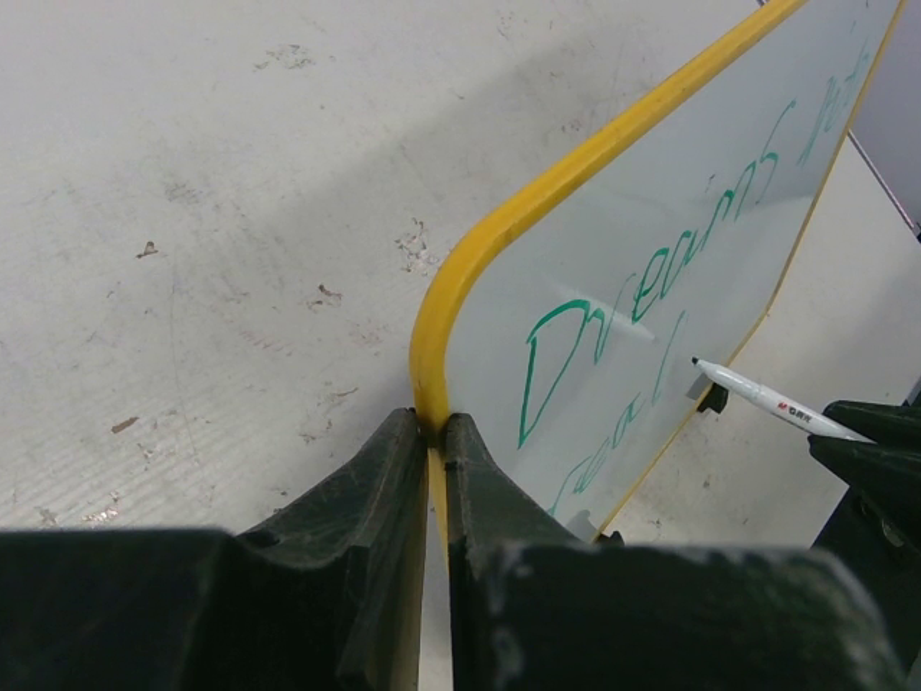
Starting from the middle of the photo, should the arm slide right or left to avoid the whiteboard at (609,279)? left
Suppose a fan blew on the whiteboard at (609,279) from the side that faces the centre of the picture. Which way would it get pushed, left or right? right
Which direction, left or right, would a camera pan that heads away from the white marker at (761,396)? left
